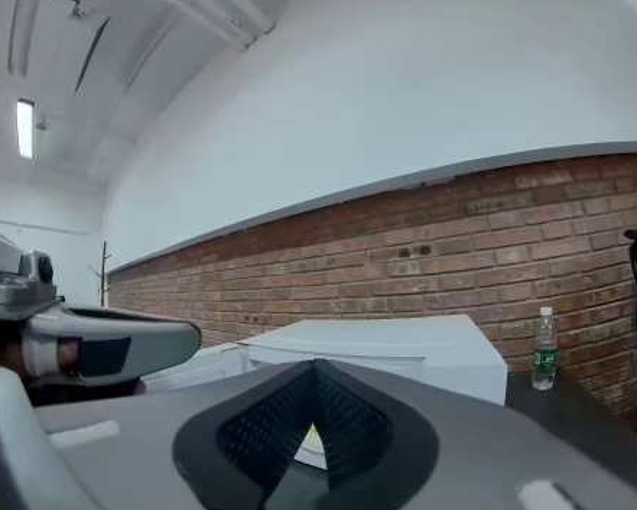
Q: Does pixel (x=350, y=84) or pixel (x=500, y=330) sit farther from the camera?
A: pixel (x=350, y=84)
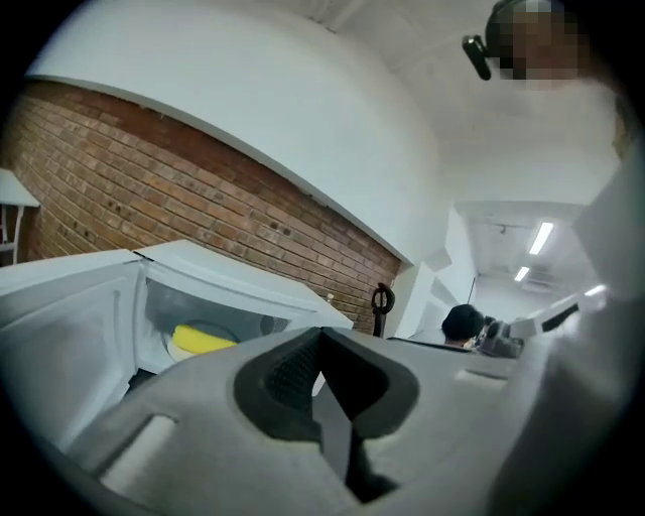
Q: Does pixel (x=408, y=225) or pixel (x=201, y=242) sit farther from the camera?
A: pixel (x=408, y=225)
